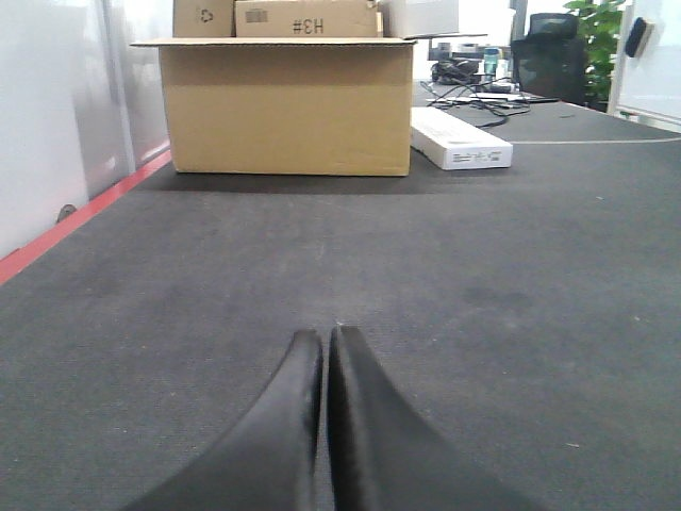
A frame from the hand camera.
**Range to point x=109, y=318?**
Roughly 507 mm from the viewpoint.

**What's the z-distance of point x=320, y=158 from the camera?**
Its depth is about 999 mm.

**Could you estimate how far point x=328, y=136 is from the camera?**
It's roughly 983 mm from the lens.

**How far from the camera would you say point x=615, y=224 is?**
750 mm from the camera.

